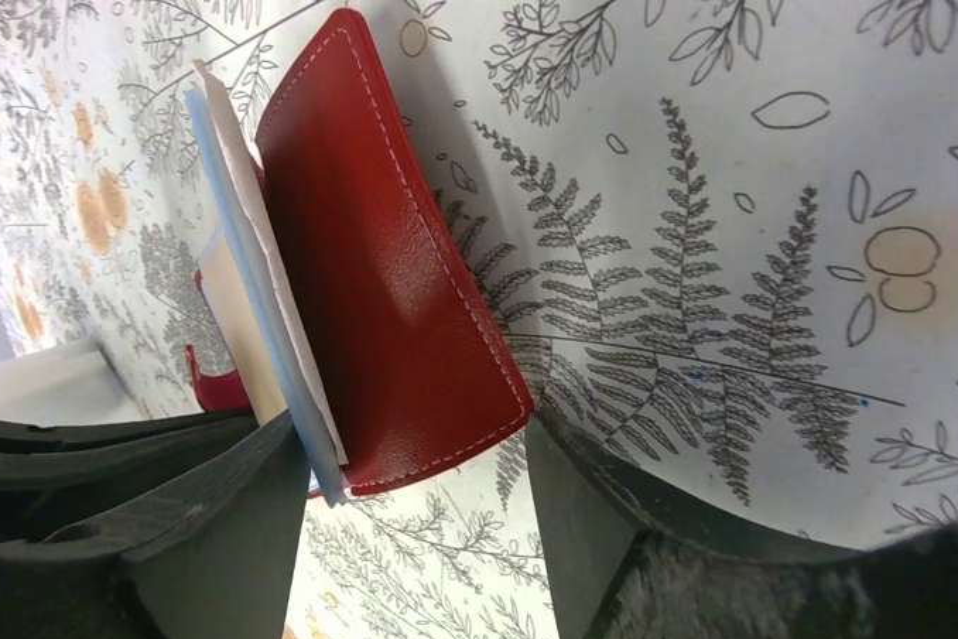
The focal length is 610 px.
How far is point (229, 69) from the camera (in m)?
0.196
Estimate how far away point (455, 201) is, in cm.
14.8
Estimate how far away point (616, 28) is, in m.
0.108
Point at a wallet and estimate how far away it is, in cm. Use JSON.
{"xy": [428, 396], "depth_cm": 13.4}
